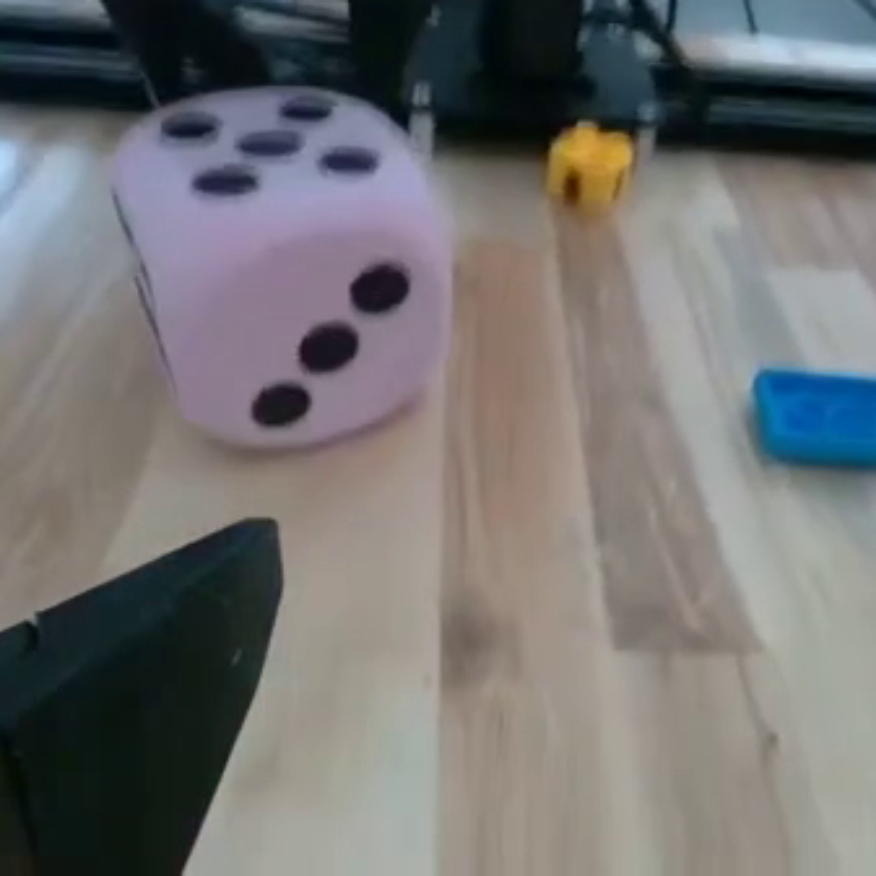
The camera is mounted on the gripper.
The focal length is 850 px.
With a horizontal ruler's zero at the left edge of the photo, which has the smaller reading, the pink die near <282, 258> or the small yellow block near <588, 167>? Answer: the pink die
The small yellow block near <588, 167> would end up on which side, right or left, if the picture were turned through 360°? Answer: right
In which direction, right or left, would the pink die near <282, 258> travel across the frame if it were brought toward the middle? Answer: right
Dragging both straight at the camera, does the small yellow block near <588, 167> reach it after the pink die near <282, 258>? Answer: yes
